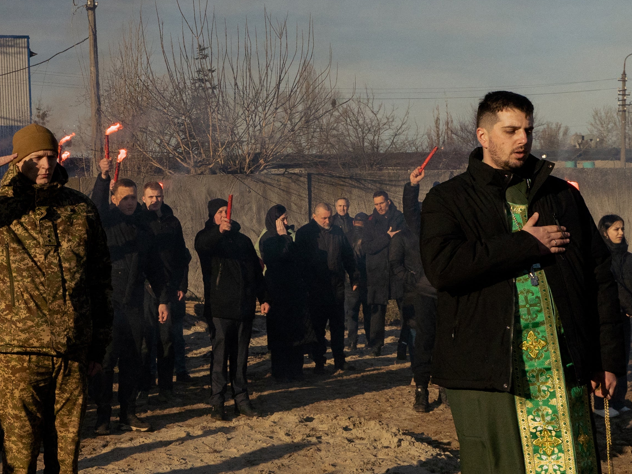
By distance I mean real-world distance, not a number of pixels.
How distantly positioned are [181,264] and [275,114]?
482 inches

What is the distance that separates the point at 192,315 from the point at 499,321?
14.3m

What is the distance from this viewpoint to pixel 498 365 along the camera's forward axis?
4051 mm

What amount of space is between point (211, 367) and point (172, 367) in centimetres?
87

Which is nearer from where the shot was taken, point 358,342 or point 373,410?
point 373,410

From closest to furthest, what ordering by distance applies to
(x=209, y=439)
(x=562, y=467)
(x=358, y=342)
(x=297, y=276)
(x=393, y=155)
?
1. (x=562, y=467)
2. (x=209, y=439)
3. (x=297, y=276)
4. (x=358, y=342)
5. (x=393, y=155)

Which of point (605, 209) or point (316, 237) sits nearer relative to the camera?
point (316, 237)

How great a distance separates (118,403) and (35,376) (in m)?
6.64

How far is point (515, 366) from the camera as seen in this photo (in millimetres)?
4096

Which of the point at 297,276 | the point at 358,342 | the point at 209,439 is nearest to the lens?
the point at 209,439

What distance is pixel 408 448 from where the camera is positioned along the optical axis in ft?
27.1

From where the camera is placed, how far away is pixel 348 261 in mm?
13995

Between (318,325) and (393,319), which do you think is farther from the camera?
(393,319)

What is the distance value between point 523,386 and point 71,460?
2008mm

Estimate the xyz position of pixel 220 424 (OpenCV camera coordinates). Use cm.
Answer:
(-85, 166, 956)

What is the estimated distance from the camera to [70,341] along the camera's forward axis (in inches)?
184

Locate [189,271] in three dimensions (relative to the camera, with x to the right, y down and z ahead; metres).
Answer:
(-2.16, 0.59, 18.23)

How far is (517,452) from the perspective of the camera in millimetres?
4098

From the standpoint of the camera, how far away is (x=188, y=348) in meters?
15.6

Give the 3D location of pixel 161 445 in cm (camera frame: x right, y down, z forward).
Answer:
(-125, 168, 865)

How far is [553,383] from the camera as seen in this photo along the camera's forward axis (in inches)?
162

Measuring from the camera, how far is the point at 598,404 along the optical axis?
9909mm

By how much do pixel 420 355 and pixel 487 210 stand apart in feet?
18.7
